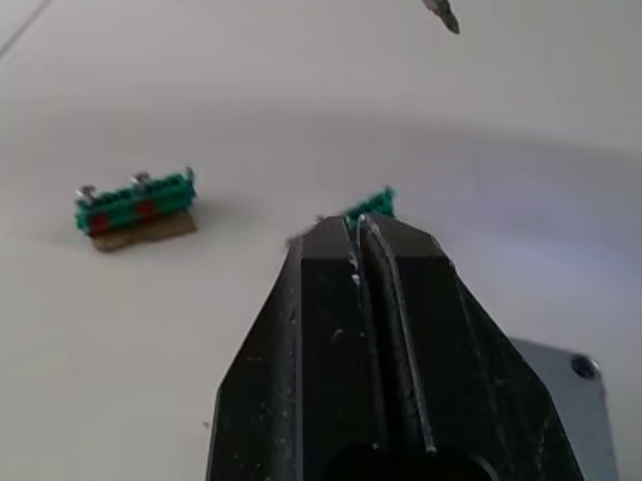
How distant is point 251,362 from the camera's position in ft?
0.222

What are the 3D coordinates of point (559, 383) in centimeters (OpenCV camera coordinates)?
(6.7, 4.0, 19.8)

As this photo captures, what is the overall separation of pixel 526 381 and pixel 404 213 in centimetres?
24.0

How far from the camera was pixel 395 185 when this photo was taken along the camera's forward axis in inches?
12.44

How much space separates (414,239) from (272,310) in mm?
19

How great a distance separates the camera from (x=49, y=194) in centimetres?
28.0

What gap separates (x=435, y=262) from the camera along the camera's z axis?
3.02 inches

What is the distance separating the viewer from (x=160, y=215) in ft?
0.911

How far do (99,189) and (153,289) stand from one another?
0.059 m

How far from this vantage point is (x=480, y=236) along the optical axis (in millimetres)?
304

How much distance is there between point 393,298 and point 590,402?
145 millimetres

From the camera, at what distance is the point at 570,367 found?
0.661 ft

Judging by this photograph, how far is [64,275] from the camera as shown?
0.837ft

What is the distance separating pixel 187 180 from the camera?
10.87 inches

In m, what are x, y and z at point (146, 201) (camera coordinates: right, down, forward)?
(-0.069, -0.016, 0.267)

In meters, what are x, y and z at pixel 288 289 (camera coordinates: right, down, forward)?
(-0.004, 0.005, 0.075)
